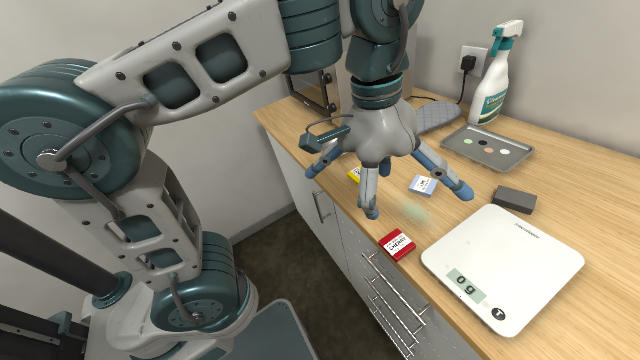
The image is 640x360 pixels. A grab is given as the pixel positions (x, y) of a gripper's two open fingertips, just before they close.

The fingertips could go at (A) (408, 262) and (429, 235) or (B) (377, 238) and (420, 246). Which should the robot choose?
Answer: B

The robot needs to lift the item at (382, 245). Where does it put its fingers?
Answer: [[381, 254], [412, 234]]

